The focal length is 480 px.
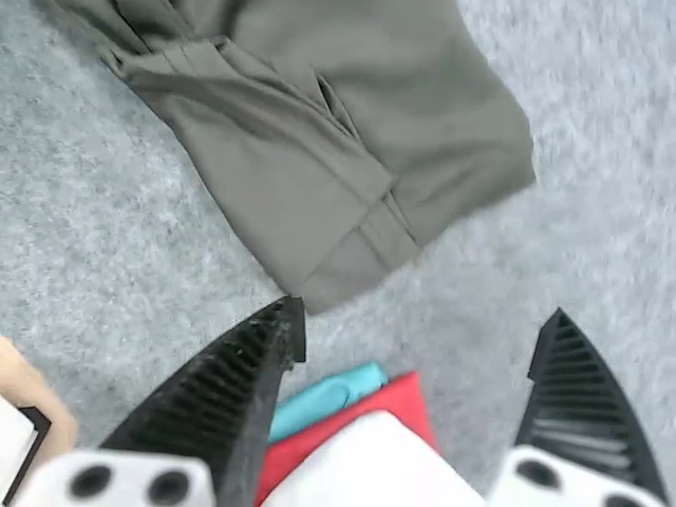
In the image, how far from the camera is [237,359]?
0.349 feet

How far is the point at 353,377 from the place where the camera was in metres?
0.266

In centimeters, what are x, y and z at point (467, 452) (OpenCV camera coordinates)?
(9.0, 13.6, 31.8)

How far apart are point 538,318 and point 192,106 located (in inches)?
9.36

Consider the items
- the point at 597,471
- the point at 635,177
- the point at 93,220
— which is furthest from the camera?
the point at 635,177

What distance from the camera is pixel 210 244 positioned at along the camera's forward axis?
0.239 m

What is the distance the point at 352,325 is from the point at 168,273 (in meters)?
0.102

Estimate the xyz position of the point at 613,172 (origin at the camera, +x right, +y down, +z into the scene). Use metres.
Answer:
(0.164, -0.043, 0.280)

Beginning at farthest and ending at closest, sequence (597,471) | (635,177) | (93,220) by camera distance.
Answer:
(635,177) > (93,220) > (597,471)

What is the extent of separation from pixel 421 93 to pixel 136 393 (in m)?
0.212

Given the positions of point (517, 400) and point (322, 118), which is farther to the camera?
point (517, 400)

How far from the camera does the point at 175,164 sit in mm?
225

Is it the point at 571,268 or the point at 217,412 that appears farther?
the point at 571,268

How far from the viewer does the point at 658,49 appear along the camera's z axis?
0.854ft

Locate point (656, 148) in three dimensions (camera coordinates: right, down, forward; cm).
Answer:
(19.1, -5.8, 28.2)

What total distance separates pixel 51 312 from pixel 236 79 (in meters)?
0.142

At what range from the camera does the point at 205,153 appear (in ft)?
0.738

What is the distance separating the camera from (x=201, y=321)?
24.9cm

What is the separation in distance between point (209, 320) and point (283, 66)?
0.131 meters

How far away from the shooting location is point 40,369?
239 millimetres

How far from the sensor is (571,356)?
10.7 centimetres

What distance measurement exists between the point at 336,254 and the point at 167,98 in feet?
0.361
